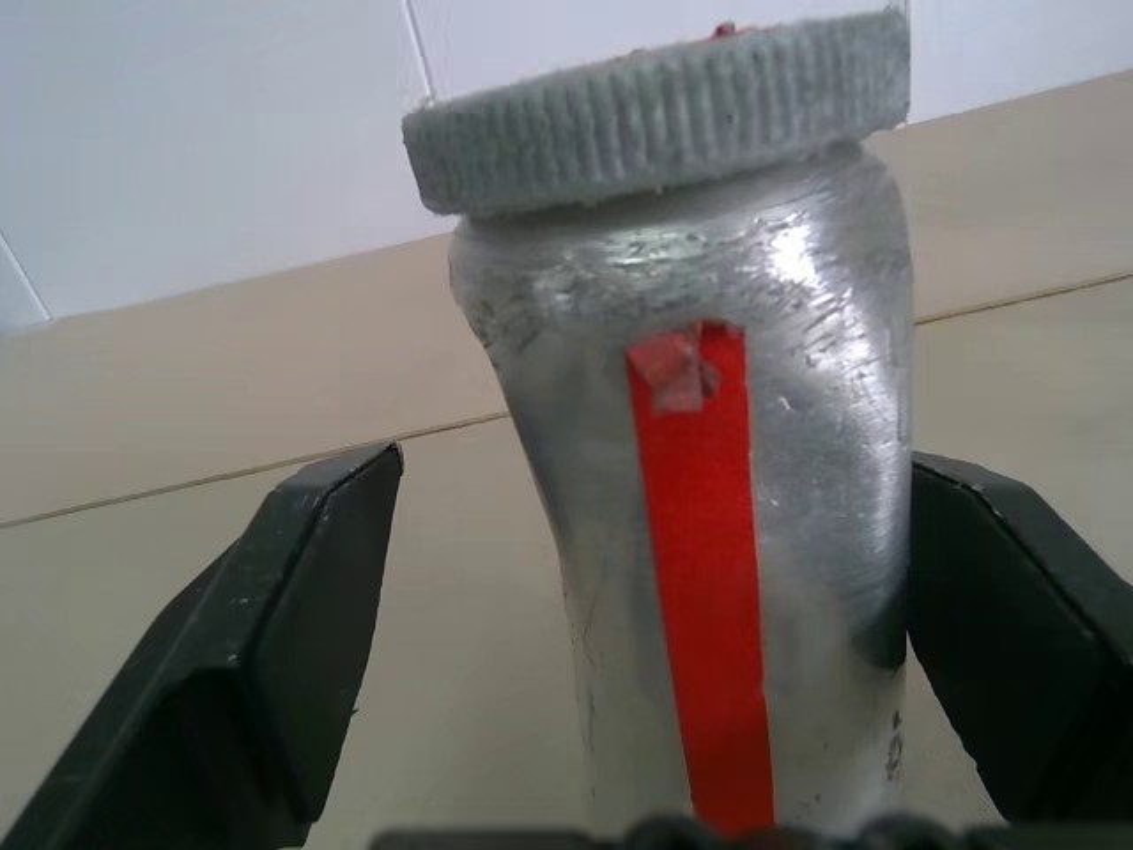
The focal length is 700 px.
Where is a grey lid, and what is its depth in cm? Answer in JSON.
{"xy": [701, 110], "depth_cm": 5.6}
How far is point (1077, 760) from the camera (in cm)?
6.0
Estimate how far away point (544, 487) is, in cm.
7.3
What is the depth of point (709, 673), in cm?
6.7
